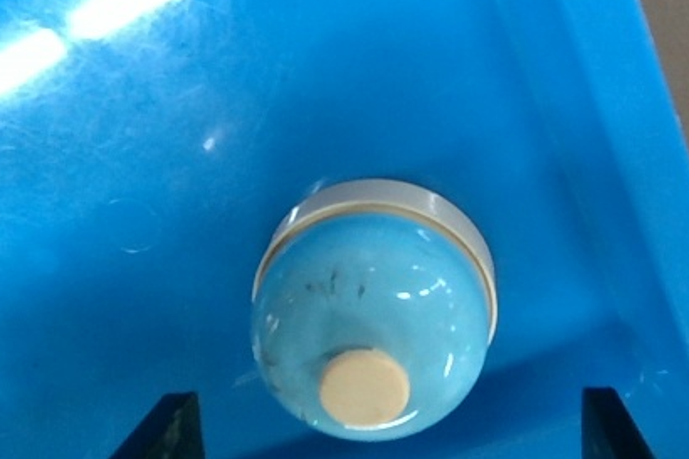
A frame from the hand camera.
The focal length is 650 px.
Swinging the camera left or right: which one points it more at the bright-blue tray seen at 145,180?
Left.
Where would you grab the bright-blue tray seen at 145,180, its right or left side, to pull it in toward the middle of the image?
Right.
